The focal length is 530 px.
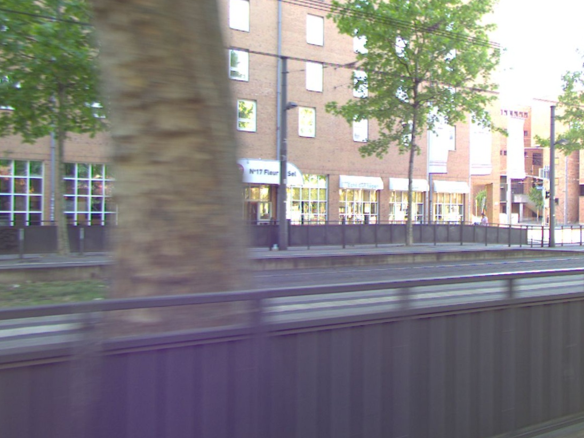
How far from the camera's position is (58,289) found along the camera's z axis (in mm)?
10420

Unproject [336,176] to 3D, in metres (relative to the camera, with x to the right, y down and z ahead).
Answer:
(2.85, -2.61, 33.10)

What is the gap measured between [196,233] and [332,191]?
30.4 metres

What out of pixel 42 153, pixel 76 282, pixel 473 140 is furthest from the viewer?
pixel 473 140

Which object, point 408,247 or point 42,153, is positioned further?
point 42,153

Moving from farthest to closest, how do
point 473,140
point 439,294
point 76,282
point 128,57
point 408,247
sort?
1. point 473,140
2. point 408,247
3. point 76,282
4. point 439,294
5. point 128,57

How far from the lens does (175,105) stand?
2890 mm

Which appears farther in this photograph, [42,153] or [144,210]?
[42,153]

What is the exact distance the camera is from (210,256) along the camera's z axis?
2.96 metres

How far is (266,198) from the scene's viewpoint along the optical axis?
102ft

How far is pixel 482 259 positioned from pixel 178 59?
14607 mm

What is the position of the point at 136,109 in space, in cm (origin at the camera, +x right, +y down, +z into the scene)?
(-82, -56, 288)

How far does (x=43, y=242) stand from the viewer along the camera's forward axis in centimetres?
1525

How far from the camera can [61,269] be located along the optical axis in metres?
12.4

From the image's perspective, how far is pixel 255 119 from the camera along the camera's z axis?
30.8 meters

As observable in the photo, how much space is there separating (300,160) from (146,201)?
2938 centimetres

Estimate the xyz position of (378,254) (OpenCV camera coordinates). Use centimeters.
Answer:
(264, 103, 1583)

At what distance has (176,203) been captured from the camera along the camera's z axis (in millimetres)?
2904

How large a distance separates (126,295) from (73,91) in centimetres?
763

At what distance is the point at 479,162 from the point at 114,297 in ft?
90.5

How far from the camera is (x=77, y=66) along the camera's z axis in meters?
13.9

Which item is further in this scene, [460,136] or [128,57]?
[460,136]

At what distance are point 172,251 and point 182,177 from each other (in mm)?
384
